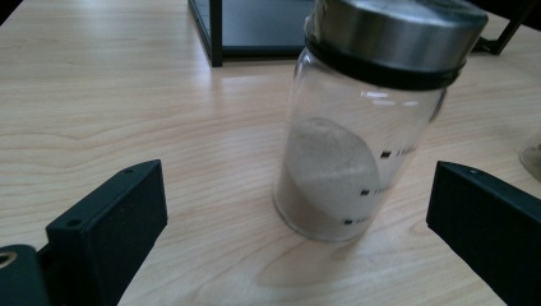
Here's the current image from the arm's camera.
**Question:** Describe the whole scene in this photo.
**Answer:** A transparent jar with a metallic lid stands on a light wood-grain surface, partly filled with a pale powdery or grainy substance. Black gripper fingers reach in from the left and right edges. A dark frame is partly visible behind the jar, and part of another object shows at the right edge.

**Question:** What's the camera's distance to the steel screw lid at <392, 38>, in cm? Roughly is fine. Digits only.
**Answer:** 8

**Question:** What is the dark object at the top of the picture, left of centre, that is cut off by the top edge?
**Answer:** Part of a black frame or stand

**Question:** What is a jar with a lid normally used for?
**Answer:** It is used to store things such as dry foods or seasonings and keep them covered.

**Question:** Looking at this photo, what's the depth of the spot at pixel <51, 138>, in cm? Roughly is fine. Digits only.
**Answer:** 17

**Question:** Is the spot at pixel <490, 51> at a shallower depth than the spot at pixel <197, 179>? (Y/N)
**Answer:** N

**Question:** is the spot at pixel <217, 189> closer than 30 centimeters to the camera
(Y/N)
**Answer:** Y

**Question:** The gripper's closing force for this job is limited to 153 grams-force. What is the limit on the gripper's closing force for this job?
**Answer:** 153 grams-force

